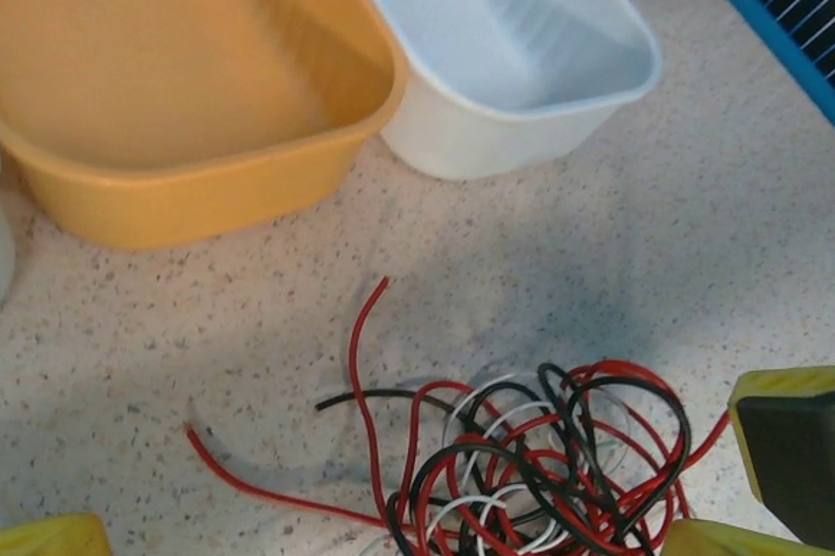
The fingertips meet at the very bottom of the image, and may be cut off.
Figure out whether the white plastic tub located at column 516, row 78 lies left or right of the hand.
right

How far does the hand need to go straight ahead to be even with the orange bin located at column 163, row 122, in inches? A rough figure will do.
8

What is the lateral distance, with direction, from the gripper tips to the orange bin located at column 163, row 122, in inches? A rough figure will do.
4 to the left

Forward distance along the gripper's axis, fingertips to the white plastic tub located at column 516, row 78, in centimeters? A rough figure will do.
33

